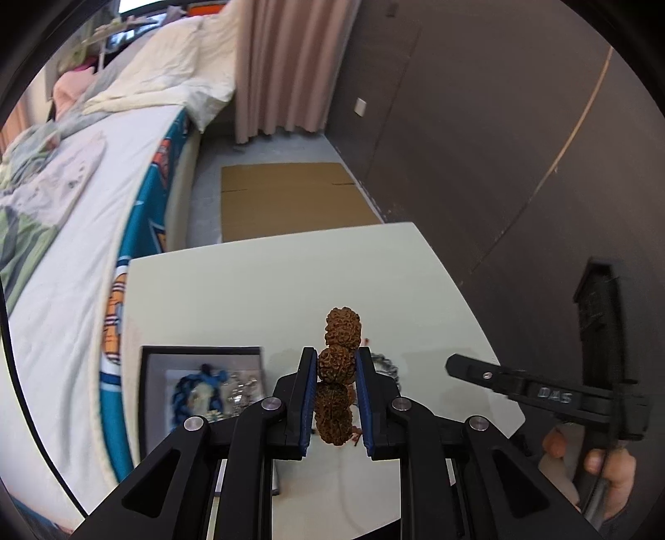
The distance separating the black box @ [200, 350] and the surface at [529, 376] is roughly 22.9 cm.
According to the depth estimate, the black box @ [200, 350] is 17.8 cm from the camera.
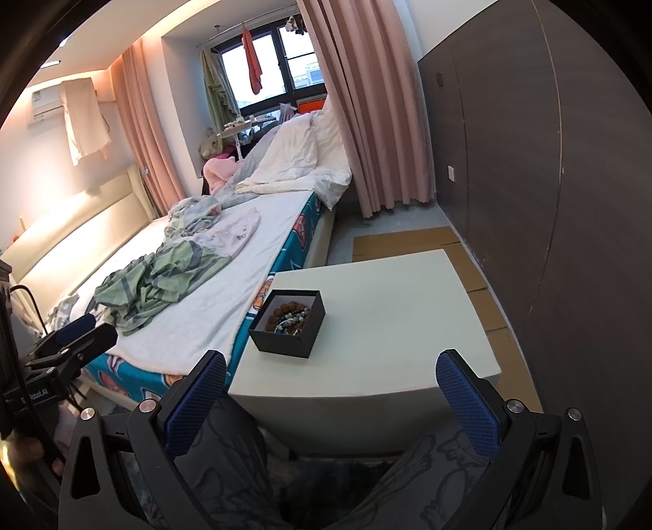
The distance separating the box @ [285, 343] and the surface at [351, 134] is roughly 154.8 cm.
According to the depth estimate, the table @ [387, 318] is 45.2 cm from the camera.
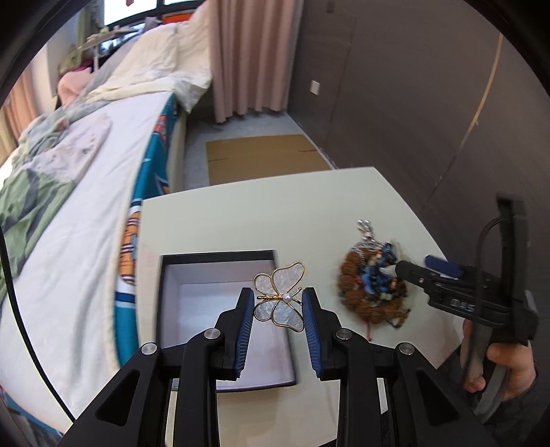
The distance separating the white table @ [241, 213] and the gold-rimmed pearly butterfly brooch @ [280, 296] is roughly 17.7 cm.
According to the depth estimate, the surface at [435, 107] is 45.1 cm from the camera.
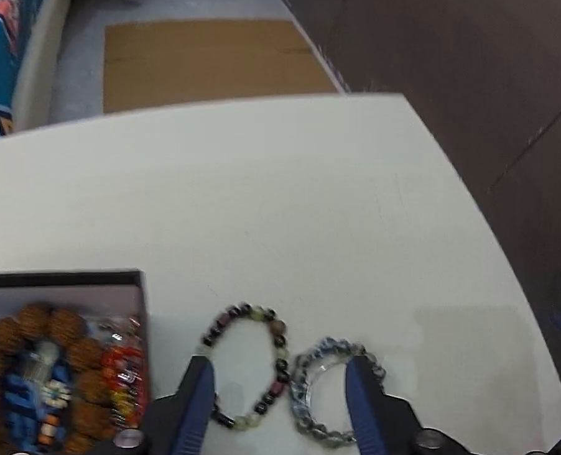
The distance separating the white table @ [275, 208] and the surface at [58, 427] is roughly 19.4 cm.
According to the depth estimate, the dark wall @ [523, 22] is 52.4 cm from the camera.
